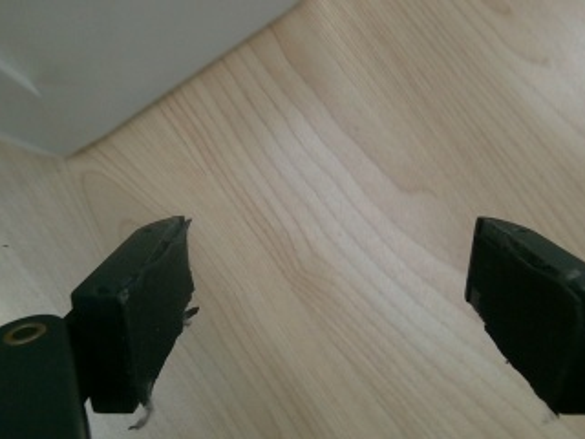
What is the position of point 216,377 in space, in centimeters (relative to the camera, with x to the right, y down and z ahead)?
(-3.5, 7.3, 18.3)

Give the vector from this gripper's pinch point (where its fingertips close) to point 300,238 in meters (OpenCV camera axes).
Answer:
(-0.006, 0.003, 0.079)

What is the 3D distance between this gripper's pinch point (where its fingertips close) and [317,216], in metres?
0.080

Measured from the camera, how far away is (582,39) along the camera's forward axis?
0.684 feet

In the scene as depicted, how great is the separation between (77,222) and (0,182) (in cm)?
3.9

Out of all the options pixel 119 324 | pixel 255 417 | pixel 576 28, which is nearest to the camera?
pixel 119 324

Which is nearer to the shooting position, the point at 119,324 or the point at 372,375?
the point at 119,324

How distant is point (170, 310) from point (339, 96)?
0.148 m

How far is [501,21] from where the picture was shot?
20.6 centimetres

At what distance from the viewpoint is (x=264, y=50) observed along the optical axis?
0.642ft

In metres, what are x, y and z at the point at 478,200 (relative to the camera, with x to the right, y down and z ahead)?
(0.093, -0.010, 0.198)

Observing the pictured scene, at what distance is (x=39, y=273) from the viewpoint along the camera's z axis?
0.595 ft

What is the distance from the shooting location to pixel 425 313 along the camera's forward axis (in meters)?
0.192

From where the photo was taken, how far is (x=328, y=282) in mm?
190

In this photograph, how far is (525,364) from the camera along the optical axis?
0.076 metres

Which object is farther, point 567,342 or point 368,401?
point 368,401

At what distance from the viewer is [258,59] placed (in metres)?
0.195

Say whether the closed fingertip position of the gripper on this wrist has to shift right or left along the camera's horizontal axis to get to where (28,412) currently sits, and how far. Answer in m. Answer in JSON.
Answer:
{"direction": "left", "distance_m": 0.042}

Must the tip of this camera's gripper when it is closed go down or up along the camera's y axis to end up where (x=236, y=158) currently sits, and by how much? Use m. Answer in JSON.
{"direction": "up", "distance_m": 0.036}

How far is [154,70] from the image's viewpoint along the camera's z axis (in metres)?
0.162

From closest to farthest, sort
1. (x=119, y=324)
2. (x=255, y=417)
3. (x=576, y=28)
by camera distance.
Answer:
(x=119, y=324) → (x=255, y=417) → (x=576, y=28)

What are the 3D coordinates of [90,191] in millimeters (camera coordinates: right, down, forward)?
(-94, -13, 186)

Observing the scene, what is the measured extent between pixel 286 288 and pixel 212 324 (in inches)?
1.49

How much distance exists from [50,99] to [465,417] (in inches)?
8.81

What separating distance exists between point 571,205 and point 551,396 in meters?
0.168

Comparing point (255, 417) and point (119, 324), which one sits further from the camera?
point (255, 417)

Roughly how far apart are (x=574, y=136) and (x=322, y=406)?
0.188 meters
